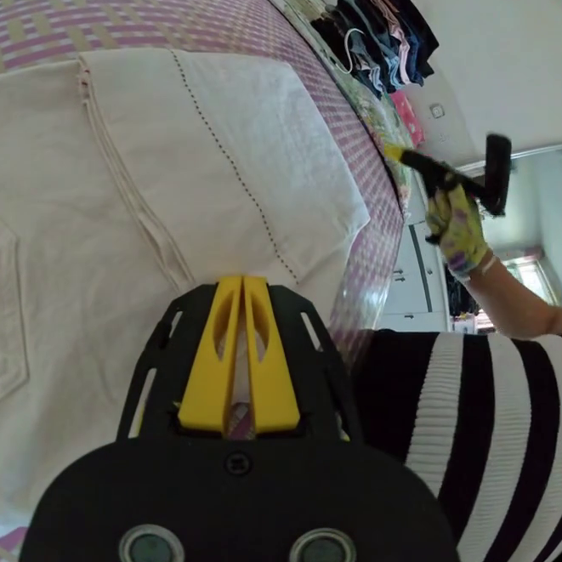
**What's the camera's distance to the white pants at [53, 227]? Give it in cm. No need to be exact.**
Roughly 8 centimetres

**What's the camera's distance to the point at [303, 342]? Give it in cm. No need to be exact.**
Roughly 9 centimetres

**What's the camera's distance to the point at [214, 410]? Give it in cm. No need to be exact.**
Roughly 6 centimetres

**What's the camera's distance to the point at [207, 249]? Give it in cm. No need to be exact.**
Roughly 14 centimetres

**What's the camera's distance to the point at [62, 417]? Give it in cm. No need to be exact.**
Roughly 7 centimetres

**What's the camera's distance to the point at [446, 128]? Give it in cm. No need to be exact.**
Roughly 119 centimetres

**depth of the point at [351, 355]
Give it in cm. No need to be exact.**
Roughly 28 centimetres

